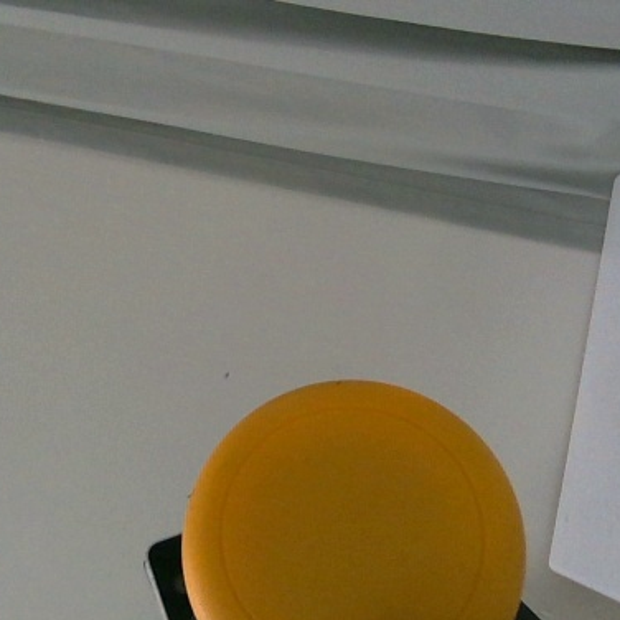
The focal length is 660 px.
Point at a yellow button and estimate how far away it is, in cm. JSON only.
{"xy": [355, 548], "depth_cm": 6.5}
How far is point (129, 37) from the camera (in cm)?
62.4
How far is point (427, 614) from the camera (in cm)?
6.4
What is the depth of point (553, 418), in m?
0.747
